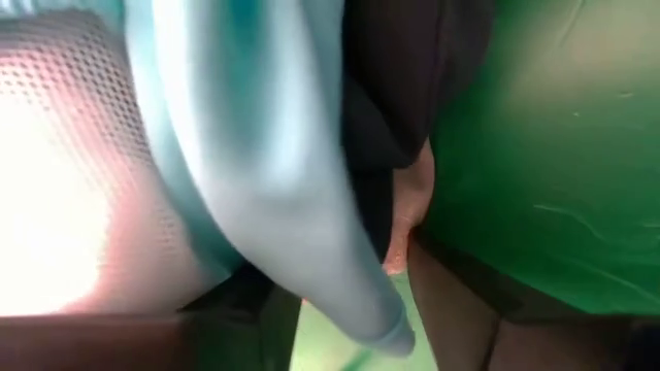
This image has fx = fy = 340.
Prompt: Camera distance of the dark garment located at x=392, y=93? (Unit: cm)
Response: Approx. 8.3 cm.

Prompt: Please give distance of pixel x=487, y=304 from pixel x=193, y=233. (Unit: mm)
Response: Approx. 66 mm.

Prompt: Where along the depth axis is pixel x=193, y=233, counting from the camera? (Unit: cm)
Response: Approx. 7.8 cm.

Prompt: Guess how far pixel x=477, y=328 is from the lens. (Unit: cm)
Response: Approx. 7.1 cm.

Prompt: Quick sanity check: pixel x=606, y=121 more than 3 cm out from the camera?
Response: Yes.

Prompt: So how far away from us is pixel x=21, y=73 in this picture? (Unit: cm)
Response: Approx. 6.2 cm.

